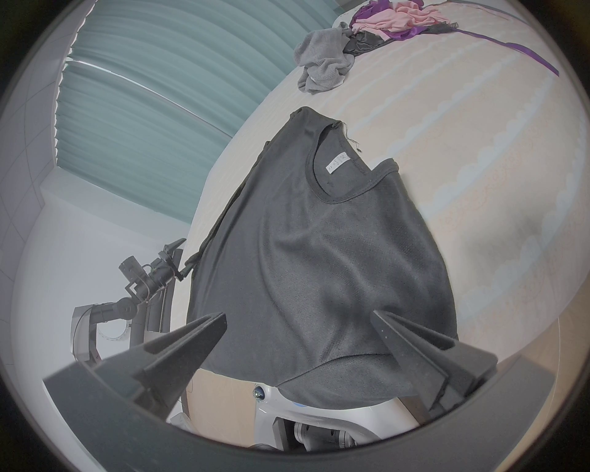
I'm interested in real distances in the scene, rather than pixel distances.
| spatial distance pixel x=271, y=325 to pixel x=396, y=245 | 0.156 m |
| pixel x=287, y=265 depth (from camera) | 0.187 m |
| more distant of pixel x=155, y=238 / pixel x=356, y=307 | pixel x=155, y=238 |
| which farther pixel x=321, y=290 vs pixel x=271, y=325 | pixel x=271, y=325 |
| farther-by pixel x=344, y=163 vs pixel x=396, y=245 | 0.069 m |
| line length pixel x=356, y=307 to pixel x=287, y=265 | 0.095 m |
